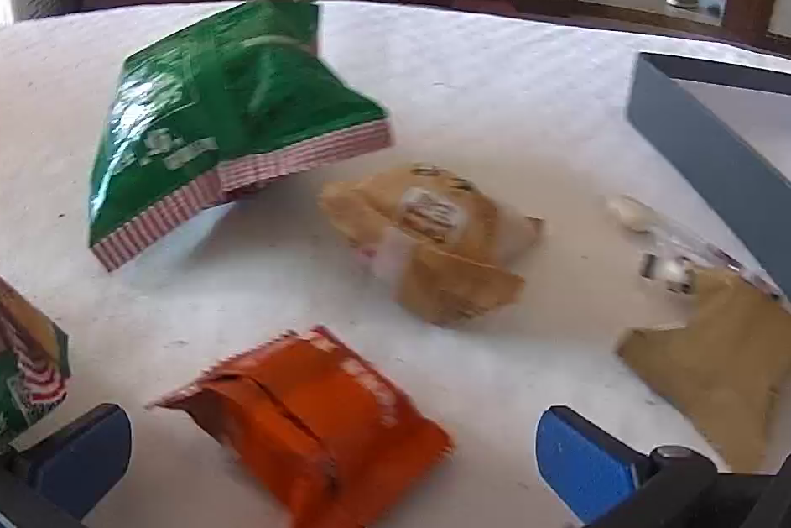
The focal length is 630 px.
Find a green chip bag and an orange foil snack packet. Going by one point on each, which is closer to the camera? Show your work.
Green chip bag: at (226, 107), depth ≈ 21.7 cm
Orange foil snack packet: at (338, 444), depth ≈ 14.2 cm
Comparison: 14.2 < 21.7
Closer: orange foil snack packet
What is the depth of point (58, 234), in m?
0.245
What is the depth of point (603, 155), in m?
0.307
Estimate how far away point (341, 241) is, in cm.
24.4
